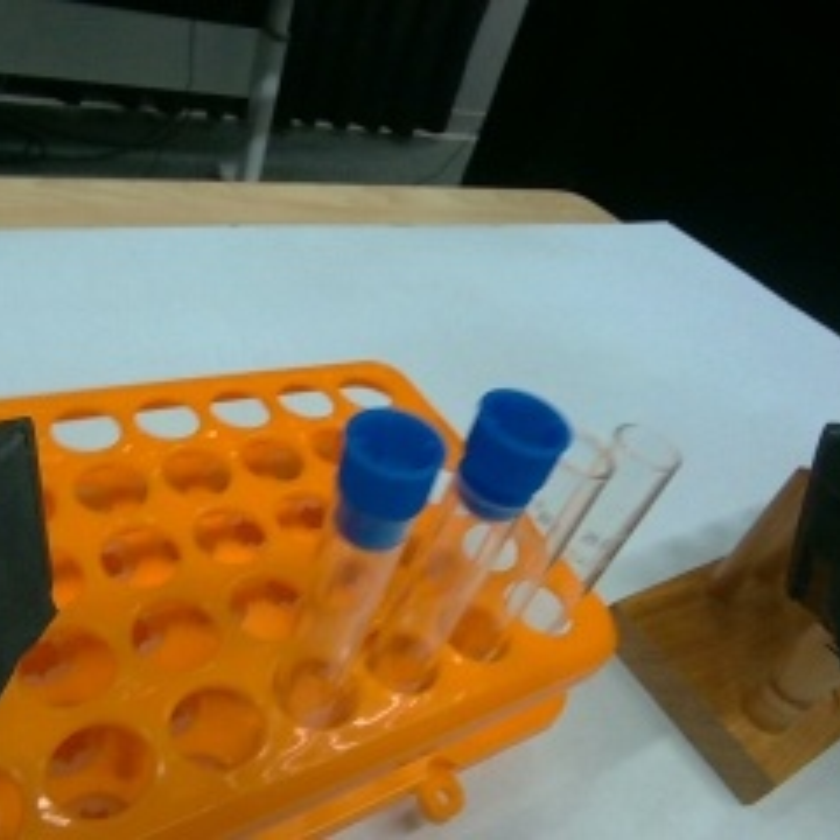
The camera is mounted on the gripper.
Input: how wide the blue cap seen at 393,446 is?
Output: about 0.5in
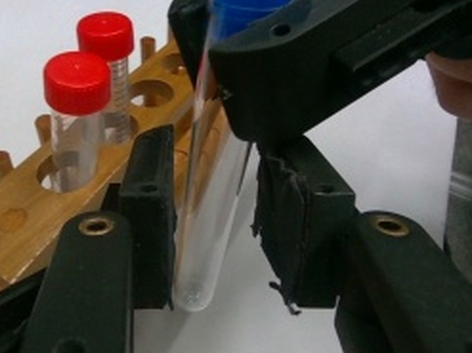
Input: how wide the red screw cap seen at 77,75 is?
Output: about 0.8in
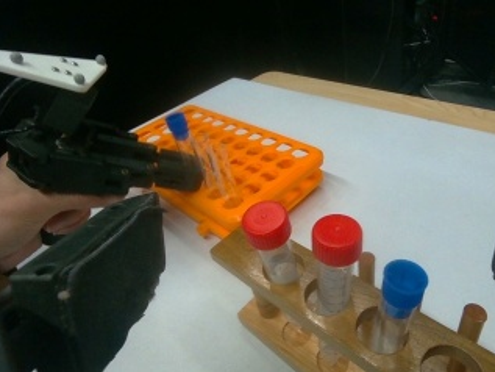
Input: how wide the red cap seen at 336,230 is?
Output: about 0.7in
